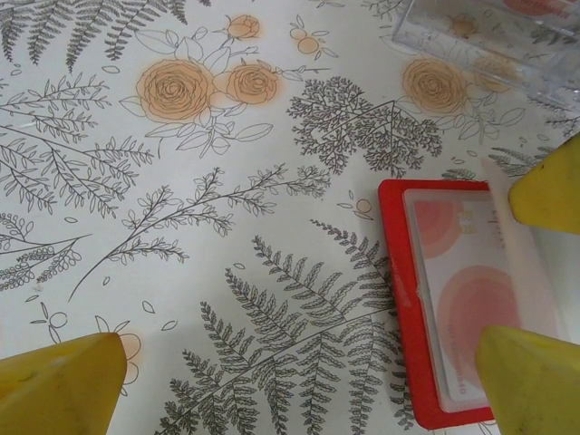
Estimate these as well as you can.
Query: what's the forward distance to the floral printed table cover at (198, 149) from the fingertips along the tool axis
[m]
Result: The axial distance from the jaws to the floral printed table cover is 0.105 meters.
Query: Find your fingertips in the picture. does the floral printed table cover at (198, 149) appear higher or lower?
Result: In the picture, the floral printed table cover at (198, 149) appears higher than the fingertips.
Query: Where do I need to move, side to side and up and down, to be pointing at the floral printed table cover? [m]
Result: The sideways and vertical offset from the gripper's axis to the floral printed table cover is 0.050 meters to the left and 0.025 meters up.
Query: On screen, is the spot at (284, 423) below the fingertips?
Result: Yes.
